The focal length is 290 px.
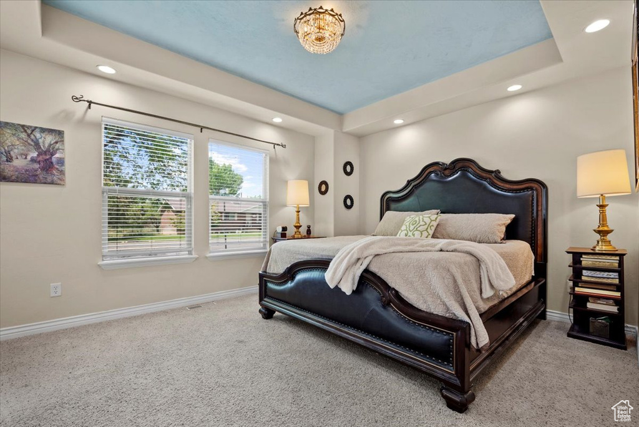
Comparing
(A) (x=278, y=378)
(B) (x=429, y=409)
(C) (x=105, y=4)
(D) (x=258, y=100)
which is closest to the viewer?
(B) (x=429, y=409)

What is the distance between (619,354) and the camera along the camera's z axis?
2.18 meters

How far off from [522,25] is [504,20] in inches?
8.1

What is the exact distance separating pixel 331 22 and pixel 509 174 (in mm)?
2559

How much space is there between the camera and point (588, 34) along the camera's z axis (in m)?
2.23

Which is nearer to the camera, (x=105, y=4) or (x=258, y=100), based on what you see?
(x=105, y=4)

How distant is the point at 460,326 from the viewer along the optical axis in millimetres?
1540

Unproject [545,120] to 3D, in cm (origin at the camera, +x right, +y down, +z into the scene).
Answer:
(238, -98, 310)

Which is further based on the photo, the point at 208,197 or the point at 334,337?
the point at 208,197

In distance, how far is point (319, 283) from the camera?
239cm

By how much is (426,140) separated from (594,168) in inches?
75.8

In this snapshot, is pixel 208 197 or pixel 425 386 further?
pixel 208 197

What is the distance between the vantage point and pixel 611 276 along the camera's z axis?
2.37 metres

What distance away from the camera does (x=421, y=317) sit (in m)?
1.69

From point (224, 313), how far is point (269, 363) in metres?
1.30

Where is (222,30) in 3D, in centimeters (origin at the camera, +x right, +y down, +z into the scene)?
(-85, -160, 257)

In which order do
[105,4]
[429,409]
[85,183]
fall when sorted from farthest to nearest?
[85,183] > [105,4] > [429,409]

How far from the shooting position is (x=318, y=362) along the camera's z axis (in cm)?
205

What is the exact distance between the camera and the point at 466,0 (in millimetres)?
2199

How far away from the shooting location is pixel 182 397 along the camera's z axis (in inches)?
65.2

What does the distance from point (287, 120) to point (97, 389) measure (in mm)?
3482

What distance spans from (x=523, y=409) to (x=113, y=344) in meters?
2.85

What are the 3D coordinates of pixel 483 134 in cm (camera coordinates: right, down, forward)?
(198, -95, 355)
